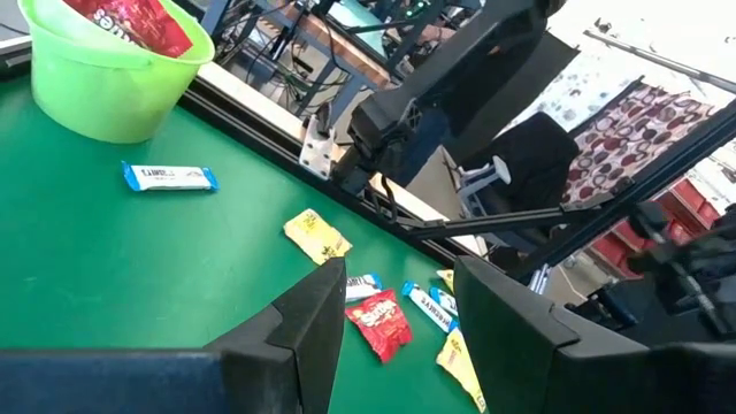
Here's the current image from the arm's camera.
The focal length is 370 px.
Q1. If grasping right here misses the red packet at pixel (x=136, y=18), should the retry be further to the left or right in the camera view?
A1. left

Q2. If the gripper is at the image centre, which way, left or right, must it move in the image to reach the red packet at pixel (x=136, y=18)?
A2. left

